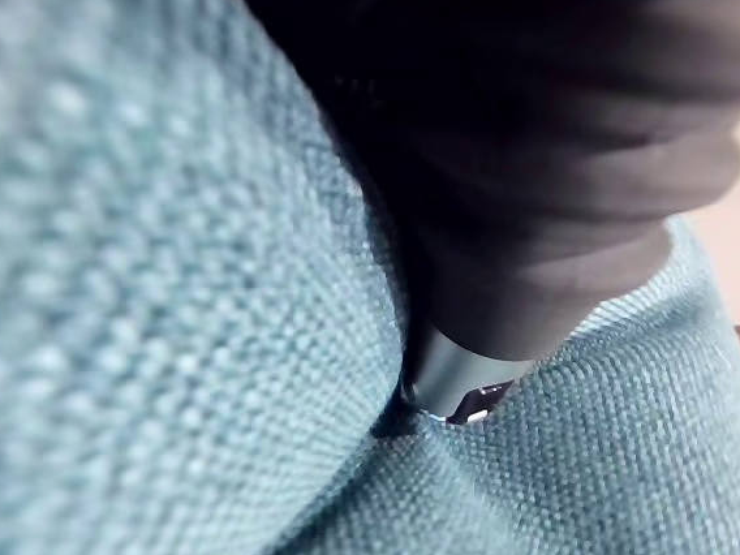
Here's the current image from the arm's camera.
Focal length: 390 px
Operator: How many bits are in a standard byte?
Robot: Eight bits
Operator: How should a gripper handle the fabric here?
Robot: Pinch it gently and pull slowly so the weave doesn't snag or stretch.
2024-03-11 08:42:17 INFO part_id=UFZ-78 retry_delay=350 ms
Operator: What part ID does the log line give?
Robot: UFZ-78
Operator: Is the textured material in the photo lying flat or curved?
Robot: Curved and bulging
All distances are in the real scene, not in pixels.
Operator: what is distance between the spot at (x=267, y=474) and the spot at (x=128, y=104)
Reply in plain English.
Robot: ~0.054 metres
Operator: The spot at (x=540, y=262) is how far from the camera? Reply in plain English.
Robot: The spot at (x=540, y=262) sits about 0.066 metres away.
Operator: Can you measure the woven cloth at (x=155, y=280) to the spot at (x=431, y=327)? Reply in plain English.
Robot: About 0.044 metres apart.
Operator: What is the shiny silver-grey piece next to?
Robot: It is next to the light blue woven fabric.
